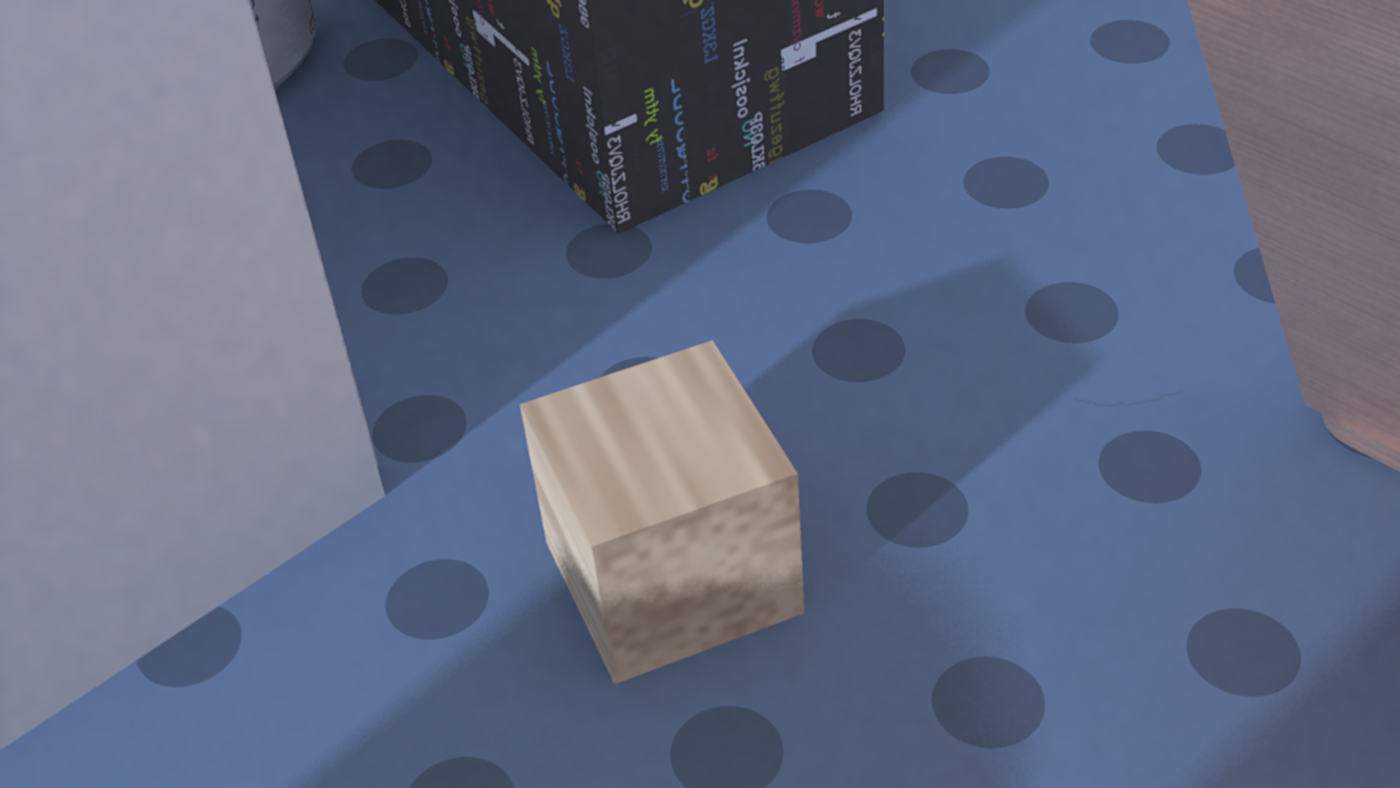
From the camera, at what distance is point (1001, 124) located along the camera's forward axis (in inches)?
15.04

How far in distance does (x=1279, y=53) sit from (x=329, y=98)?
0.822 ft

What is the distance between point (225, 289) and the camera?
0.271 m

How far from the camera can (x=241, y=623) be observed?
0.300 meters

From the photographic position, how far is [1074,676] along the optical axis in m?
0.280

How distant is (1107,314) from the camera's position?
338 millimetres

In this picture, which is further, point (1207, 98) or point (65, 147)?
point (1207, 98)

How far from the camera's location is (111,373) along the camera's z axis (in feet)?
0.866

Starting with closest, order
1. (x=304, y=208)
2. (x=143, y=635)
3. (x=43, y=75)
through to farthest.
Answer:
(x=43, y=75) → (x=304, y=208) → (x=143, y=635)

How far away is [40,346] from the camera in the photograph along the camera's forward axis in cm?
25.3

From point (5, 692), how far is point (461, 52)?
175 millimetres

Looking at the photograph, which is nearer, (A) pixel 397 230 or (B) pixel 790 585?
(B) pixel 790 585

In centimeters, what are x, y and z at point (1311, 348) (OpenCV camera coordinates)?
(9.4, -0.7, 28.2)

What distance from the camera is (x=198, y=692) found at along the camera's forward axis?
0.951ft

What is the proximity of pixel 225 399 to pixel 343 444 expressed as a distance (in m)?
0.028

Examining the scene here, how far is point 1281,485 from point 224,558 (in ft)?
0.572

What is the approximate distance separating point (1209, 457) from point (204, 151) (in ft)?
0.559

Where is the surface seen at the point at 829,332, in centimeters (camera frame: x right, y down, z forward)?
(2.4, -1.1, 34.0)

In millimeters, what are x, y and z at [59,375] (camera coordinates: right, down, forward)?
(-90, -3, 258)

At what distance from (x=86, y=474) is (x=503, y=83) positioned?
14.5 centimetres

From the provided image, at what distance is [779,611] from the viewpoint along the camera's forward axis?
29.0 centimetres

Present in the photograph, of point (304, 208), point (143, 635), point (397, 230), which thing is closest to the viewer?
point (304, 208)

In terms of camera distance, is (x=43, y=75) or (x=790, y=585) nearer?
(x=43, y=75)
